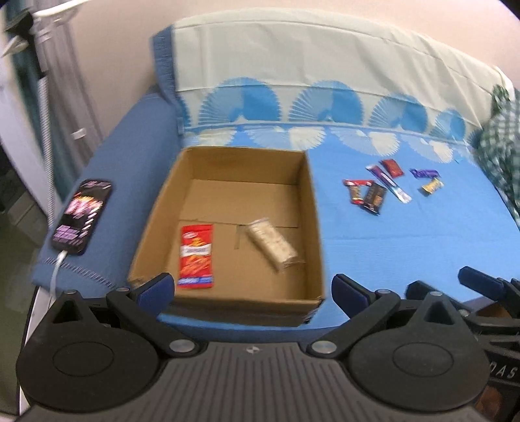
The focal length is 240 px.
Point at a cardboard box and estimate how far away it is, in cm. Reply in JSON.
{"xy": [312, 207], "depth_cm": 42.9}
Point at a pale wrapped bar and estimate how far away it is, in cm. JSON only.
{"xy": [272, 248], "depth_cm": 43.5}
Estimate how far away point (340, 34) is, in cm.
56.8
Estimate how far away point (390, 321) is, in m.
0.08
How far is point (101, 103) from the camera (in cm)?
84.7
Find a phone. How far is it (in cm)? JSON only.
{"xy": [83, 216], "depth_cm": 33.5}
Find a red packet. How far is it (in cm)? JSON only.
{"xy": [196, 256], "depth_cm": 44.3}
